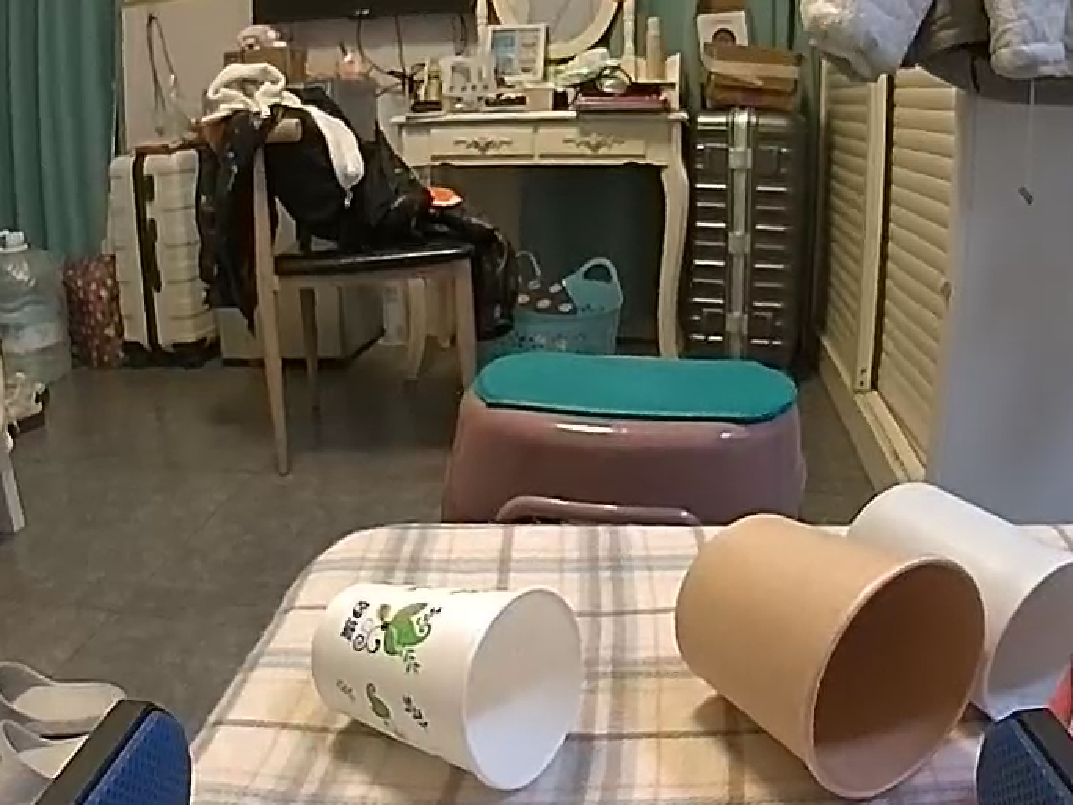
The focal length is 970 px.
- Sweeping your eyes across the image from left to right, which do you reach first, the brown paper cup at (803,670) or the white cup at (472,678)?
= the white cup
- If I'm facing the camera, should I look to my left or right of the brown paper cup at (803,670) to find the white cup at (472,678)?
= right
